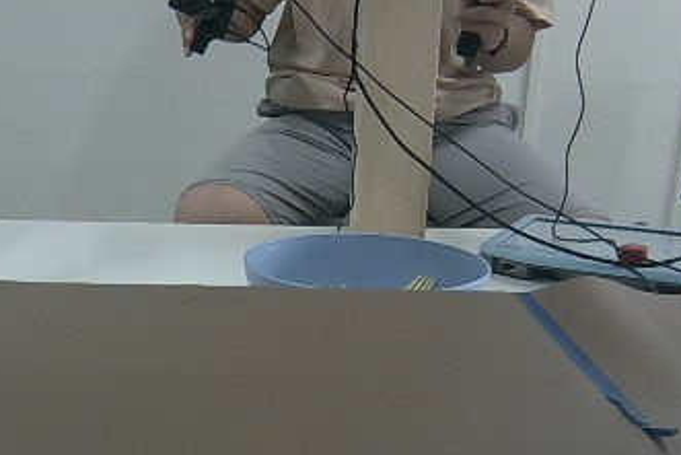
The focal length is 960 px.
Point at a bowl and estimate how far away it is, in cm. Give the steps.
Position in the image: (326, 260)
Endpoints: (245, 261), (482, 261)
Apparent size = 482 − 245 = 237 px
Physical size ≈ 19.5 cm
Depth = focal length × physical size ÷ apparent size = 960 × 19.5 ÷ 237 = 79.0 cm
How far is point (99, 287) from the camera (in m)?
0.664
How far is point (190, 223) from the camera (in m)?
1.379
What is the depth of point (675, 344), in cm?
56.7
